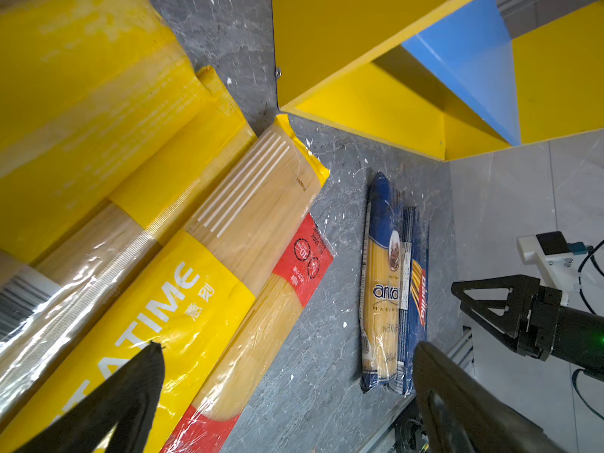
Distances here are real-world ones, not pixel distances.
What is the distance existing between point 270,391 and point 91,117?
25.9cm

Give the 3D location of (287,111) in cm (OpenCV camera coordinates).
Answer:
(-1.7, -12.3, 28.6)

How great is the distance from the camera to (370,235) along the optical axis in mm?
371

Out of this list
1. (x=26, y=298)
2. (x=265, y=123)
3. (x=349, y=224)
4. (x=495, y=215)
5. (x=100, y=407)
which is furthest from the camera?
(x=495, y=215)

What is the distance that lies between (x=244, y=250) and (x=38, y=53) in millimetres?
150

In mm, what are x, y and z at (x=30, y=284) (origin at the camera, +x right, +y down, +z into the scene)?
(-135, 27, 121)

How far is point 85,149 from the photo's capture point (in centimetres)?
12.2

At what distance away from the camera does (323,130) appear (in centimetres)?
32.8

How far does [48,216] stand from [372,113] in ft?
1.28

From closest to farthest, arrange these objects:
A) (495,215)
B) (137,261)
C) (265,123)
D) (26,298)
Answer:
(26,298)
(137,261)
(265,123)
(495,215)

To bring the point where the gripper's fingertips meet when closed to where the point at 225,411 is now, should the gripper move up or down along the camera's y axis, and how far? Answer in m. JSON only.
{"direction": "down", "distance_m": 0.084}

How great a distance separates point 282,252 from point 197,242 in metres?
0.08

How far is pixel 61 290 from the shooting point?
0.13 meters

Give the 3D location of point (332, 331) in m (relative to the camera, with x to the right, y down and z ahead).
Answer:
(0.038, 0.122, 0.327)

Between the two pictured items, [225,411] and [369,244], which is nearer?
[225,411]

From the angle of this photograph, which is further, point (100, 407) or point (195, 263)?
point (195, 263)

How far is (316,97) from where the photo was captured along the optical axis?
301 millimetres

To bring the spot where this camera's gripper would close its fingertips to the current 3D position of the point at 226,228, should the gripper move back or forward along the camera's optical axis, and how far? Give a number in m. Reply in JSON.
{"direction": "forward", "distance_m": 0.090}

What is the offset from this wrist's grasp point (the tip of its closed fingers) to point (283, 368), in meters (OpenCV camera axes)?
(-0.014, 0.092, 0.175)

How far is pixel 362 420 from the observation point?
36.3 centimetres

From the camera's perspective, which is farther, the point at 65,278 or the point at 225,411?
the point at 225,411

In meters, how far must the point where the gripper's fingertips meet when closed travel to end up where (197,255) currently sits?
0.10

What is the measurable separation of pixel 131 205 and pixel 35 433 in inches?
4.24

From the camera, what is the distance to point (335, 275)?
0.34 m

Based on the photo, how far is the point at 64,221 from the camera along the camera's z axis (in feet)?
0.39

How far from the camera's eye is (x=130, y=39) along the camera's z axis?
0.14 m

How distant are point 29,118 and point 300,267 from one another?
0.677 feet
